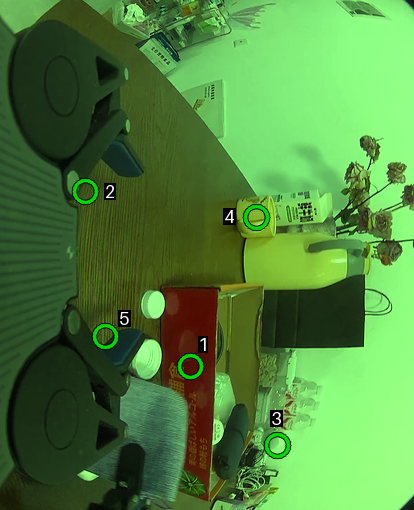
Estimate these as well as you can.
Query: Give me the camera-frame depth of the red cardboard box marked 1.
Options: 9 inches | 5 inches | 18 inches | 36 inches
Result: 9 inches
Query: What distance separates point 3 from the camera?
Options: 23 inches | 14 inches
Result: 23 inches
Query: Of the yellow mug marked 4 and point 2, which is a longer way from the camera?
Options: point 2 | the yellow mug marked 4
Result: the yellow mug marked 4
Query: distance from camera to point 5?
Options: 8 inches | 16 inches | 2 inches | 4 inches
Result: 8 inches
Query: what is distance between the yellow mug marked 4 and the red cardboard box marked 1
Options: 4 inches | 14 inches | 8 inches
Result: 14 inches
